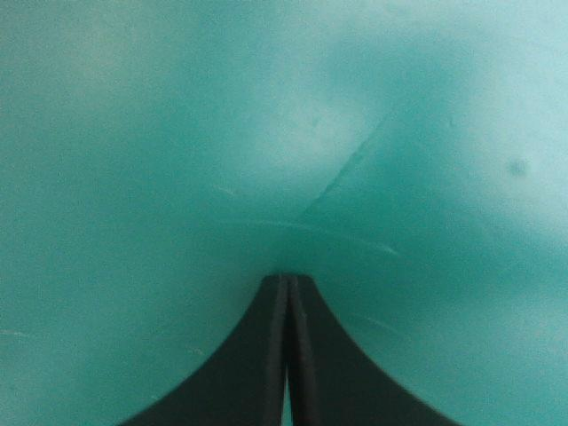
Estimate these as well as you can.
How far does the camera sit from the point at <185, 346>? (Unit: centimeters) 13 centimeters
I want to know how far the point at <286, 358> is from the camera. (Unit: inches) 4 inches
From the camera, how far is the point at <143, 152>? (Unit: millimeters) 118 millimeters
